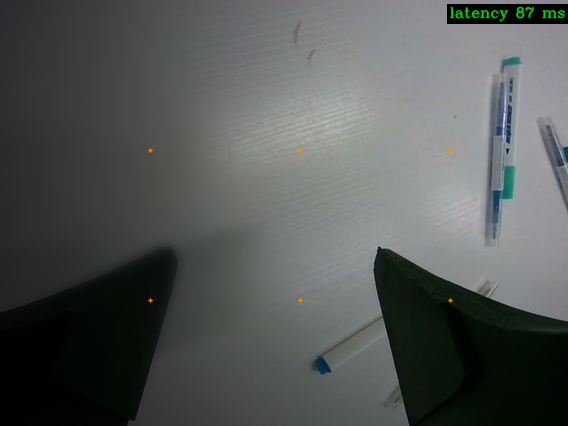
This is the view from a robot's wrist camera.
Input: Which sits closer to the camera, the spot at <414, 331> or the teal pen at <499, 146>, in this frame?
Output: the spot at <414, 331>
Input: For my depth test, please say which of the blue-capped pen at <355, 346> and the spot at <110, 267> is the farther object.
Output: the blue-capped pen at <355, 346>
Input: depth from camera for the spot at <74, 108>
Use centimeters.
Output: 18.4 cm
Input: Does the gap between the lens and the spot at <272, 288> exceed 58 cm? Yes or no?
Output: no
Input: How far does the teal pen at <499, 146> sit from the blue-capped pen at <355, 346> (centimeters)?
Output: 21.4 cm
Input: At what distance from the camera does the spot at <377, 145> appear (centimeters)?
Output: 26.1 cm
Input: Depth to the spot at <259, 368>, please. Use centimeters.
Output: 24.8 cm
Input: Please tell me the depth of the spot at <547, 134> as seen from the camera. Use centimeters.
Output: 33.4 cm
